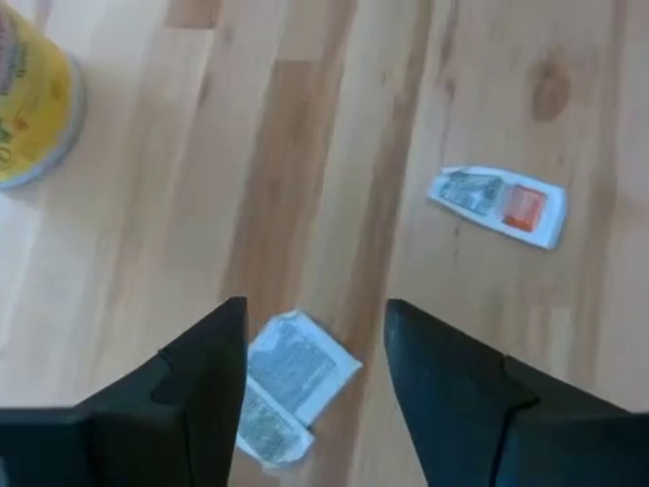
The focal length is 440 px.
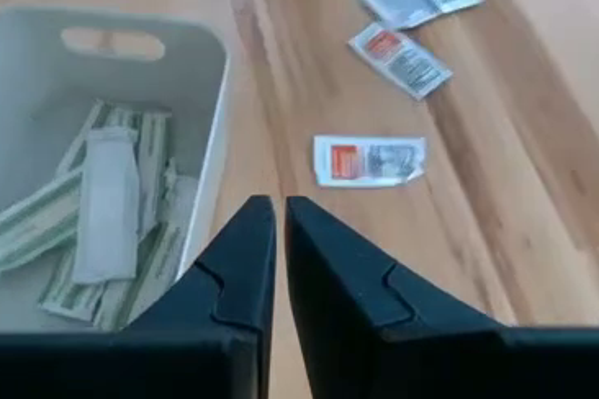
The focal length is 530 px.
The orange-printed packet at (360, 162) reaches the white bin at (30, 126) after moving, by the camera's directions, 0.193 m left, 0.021 m up and 0.004 m forward.
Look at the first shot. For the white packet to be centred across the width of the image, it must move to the left.
